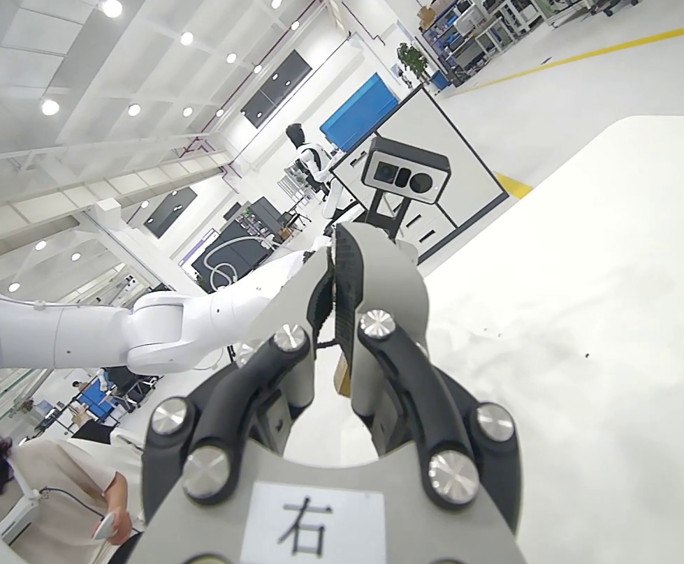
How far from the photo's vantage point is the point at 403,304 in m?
0.098

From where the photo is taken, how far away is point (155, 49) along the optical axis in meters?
3.910

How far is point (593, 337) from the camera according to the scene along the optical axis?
1.017 feet

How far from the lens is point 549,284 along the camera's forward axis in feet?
1.290

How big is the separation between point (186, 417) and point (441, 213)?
96.12 inches

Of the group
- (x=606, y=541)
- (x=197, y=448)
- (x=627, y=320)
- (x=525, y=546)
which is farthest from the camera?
(x=627, y=320)

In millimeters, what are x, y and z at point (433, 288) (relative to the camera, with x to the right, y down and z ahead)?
(159, 7, 580)

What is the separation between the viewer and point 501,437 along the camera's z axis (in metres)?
0.073

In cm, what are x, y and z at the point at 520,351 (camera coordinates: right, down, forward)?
(18.6, 7.0, 36.3)

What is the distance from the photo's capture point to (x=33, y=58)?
2689mm

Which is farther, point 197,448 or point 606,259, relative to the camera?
point 606,259

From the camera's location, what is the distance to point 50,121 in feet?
11.469

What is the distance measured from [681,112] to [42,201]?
21.359 ft

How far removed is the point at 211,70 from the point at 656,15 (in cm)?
577.0

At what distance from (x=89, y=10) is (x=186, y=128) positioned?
11.443 ft

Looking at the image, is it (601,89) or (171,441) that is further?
(601,89)

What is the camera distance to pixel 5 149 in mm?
3274

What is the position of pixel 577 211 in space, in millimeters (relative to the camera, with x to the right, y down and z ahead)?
(306, -91, 433)

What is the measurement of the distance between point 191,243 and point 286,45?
4246mm

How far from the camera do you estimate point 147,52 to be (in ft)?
12.617

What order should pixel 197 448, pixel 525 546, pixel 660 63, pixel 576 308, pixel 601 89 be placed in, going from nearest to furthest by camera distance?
1. pixel 197 448
2. pixel 525 546
3. pixel 576 308
4. pixel 660 63
5. pixel 601 89

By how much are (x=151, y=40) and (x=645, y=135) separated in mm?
5230

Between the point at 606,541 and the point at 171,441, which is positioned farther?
the point at 606,541
